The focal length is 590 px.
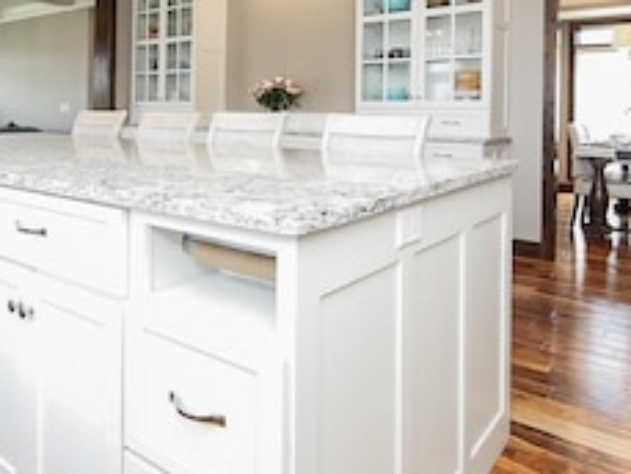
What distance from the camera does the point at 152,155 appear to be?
2.04m

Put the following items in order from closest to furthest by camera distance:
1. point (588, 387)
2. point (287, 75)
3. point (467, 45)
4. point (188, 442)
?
point (188, 442) < point (588, 387) < point (467, 45) < point (287, 75)

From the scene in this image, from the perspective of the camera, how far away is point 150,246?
3.73 ft

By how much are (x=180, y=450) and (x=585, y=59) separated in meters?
8.56

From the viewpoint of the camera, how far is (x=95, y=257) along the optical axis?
1224 millimetres

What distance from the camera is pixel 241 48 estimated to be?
557 cm

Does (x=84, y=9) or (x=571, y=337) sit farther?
(x=84, y=9)

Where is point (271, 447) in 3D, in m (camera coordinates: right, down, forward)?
(-0.08, 0.31, 1.01)

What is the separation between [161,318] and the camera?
3.72ft

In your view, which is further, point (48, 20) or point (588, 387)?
point (48, 20)

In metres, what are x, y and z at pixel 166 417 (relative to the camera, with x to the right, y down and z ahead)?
(-0.29, 0.32, 1.16)

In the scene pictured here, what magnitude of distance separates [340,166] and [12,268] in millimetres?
907

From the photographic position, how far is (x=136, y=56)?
5745 millimetres

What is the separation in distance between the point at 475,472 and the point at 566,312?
69.9 inches

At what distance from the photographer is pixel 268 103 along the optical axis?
5236 millimetres

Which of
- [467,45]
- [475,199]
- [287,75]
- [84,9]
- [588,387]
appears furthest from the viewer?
[84,9]

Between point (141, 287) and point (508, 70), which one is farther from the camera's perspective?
point (508, 70)

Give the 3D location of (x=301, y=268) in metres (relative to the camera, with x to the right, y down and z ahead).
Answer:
(-0.03, 0.04, 0.94)

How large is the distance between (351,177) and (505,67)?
3.22 metres

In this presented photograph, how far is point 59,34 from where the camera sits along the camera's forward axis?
8.20m

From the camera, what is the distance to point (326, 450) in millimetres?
1075

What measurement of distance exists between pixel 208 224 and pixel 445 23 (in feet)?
11.9

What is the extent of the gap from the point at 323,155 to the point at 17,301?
112 centimetres
